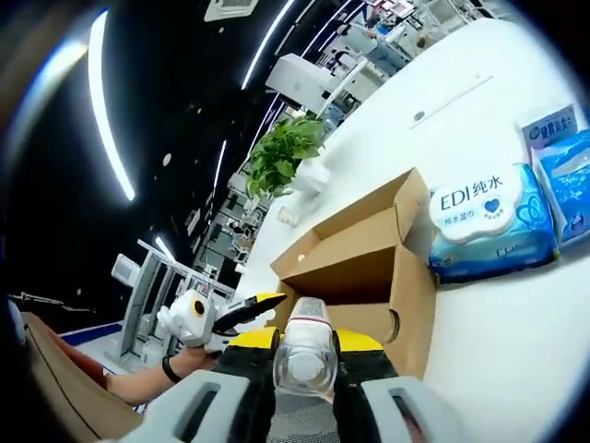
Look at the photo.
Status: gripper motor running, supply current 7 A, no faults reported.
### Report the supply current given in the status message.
7 A

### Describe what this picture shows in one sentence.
A gripper holds a clear container in front of an open cardboard box on a white table, with blue-and-white packs to the right, a green plant behind and a person's arm at the lower left.

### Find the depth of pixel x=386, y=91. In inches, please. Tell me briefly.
23.9 in.

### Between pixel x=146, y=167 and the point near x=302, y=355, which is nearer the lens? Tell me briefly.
Should be the point near x=302, y=355.

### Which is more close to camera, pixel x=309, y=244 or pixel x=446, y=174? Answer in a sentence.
It looks like pixel x=446, y=174 is nearer.

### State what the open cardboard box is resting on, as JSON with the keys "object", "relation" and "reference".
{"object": "open cardboard box", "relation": "on", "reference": "white table"}

